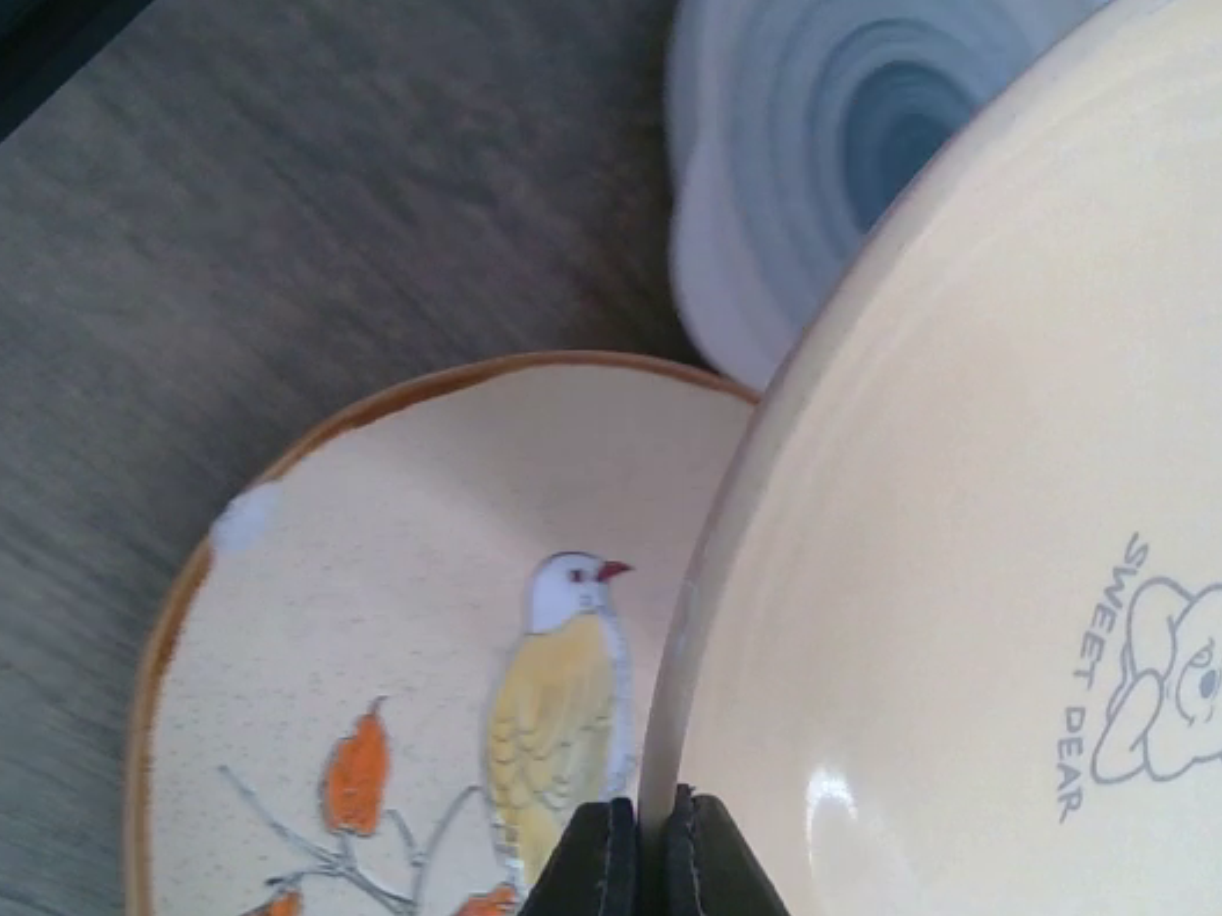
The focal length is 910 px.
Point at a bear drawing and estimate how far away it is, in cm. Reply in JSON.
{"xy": [1199, 657], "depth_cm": 13.5}
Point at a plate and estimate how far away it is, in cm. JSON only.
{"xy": [467, 548], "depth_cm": 20.2}
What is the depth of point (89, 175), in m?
0.179
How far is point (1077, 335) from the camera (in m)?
0.109
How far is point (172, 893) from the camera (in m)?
0.165
